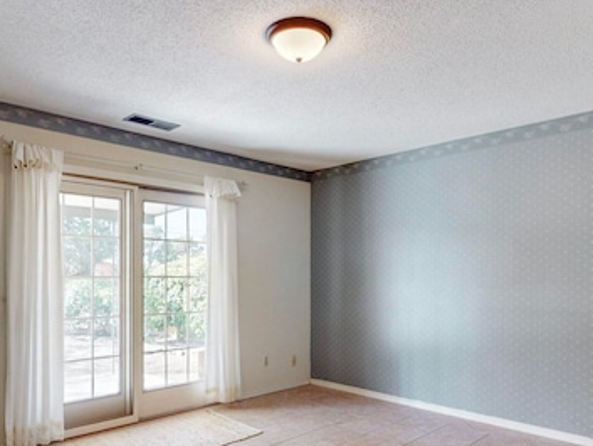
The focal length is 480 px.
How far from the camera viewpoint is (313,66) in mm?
3049

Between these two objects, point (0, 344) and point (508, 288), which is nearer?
point (0, 344)

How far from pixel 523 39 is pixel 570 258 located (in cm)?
200

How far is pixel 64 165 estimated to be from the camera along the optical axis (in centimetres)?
377

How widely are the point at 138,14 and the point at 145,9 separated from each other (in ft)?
0.21

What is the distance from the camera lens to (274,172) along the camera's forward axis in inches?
218

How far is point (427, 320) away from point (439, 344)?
252 mm

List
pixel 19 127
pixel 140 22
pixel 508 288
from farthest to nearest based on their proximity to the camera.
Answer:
pixel 508 288 → pixel 19 127 → pixel 140 22

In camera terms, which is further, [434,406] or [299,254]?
[299,254]

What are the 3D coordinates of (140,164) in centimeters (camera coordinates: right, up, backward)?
(-141, 51, -428)

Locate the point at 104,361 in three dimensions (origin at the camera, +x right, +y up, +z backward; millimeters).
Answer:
(-1677, -1207, -3966)

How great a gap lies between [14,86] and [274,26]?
1.91 m

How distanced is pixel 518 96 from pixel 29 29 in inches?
124

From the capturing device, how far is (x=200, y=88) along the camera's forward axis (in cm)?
332

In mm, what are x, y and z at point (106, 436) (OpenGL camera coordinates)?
(-1561, -1751, -3661)

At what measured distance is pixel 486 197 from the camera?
4.47 meters

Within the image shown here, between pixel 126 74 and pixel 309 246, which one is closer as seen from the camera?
pixel 126 74

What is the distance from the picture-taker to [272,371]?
5266mm

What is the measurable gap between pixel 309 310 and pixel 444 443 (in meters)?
2.43

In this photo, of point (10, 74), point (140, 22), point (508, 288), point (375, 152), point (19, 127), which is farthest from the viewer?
point (375, 152)

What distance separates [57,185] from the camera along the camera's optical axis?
363 centimetres

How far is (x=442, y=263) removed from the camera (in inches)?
185

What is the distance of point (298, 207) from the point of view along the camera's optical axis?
5.78 metres
